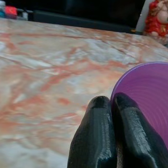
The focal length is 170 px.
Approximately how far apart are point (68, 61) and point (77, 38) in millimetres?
216

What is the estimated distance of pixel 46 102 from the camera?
329mm

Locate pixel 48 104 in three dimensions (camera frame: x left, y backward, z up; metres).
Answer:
(0.066, -0.326, -0.039)

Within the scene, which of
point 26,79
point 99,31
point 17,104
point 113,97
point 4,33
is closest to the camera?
point 113,97

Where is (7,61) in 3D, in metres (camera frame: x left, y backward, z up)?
(0.184, -0.429, 0.054)

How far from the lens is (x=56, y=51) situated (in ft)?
1.73

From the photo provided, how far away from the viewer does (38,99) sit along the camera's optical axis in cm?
33.4

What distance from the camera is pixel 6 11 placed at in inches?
42.17

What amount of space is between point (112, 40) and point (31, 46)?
1.204 ft

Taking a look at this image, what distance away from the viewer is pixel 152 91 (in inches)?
5.12

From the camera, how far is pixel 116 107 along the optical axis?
8.3 centimetres

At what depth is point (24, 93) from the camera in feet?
1.12

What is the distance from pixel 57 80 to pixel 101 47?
1.003 feet

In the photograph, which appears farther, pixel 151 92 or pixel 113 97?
pixel 151 92

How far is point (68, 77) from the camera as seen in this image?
1.374 ft

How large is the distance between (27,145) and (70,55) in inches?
13.05

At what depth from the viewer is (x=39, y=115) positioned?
0.980 feet

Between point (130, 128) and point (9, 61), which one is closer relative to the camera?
point (130, 128)

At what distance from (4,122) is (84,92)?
0.551 ft

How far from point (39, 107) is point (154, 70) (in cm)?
24.3

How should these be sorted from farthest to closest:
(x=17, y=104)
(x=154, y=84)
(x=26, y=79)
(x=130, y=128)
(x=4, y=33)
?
(x=4, y=33), (x=26, y=79), (x=17, y=104), (x=154, y=84), (x=130, y=128)

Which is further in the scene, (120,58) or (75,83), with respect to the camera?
(120,58)

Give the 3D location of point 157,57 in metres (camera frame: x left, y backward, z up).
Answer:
(-0.300, -0.683, 0.109)
